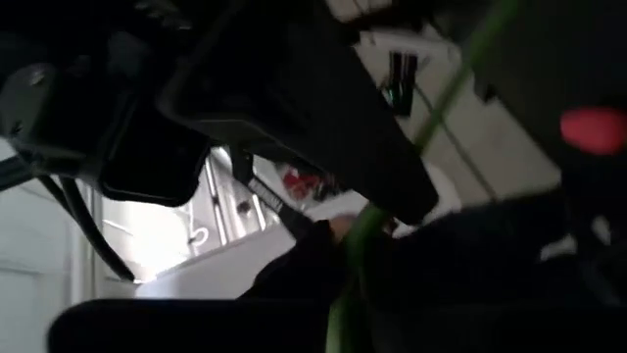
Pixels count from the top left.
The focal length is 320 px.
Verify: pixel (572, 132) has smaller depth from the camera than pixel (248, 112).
no
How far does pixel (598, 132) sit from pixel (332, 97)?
11.0 in
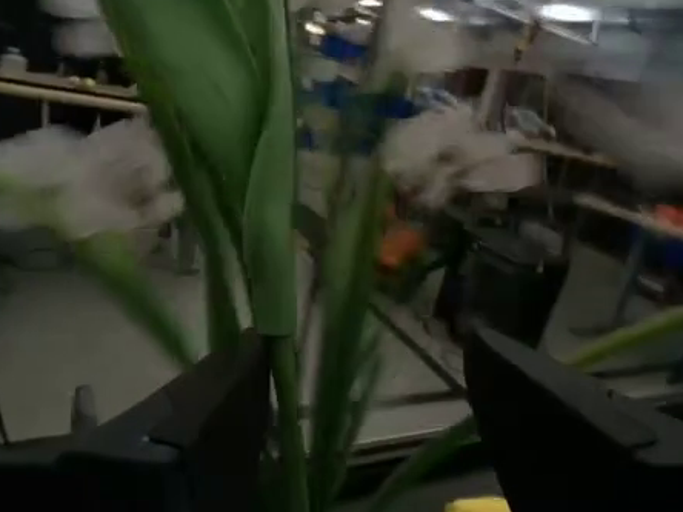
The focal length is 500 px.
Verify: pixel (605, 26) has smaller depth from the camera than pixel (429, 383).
no
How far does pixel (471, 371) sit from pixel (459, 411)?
82.5 in
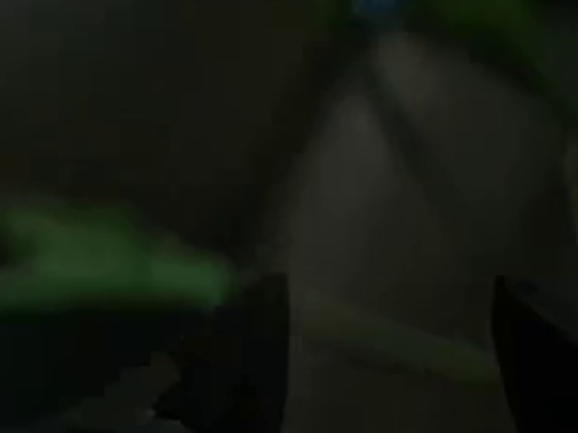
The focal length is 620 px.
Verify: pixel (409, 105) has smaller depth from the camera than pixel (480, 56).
yes
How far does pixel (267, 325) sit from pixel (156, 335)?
7.4 in
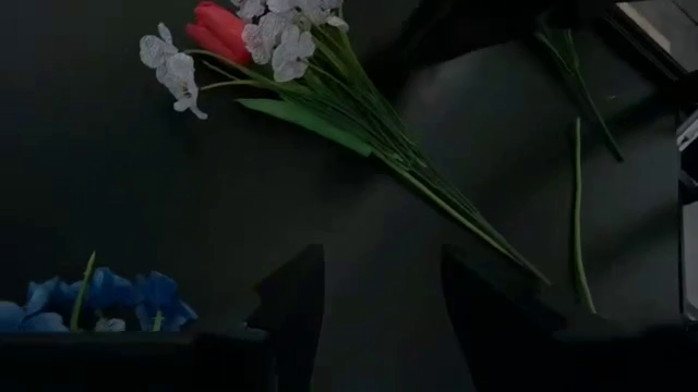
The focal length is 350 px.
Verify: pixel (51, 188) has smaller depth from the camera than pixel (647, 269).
yes
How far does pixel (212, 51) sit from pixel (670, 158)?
23.3 in
